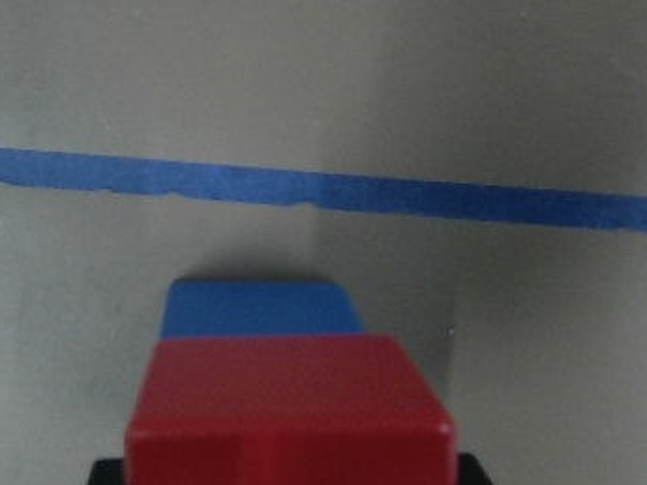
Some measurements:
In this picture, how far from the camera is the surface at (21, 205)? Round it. 23 centimeters
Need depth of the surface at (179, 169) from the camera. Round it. 23 centimeters
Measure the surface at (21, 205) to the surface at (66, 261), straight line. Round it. 2 centimeters
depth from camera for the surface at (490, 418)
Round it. 26 centimeters
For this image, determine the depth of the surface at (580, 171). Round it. 24 centimeters
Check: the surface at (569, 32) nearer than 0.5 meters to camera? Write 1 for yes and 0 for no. 1
